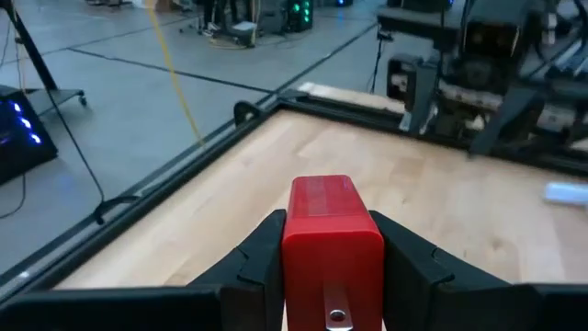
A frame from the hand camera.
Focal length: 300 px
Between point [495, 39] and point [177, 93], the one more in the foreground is point [495, 39].
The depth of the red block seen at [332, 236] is 81 millimetres.
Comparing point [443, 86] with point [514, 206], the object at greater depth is point [514, 206].
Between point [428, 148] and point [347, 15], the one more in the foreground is point [428, 148].
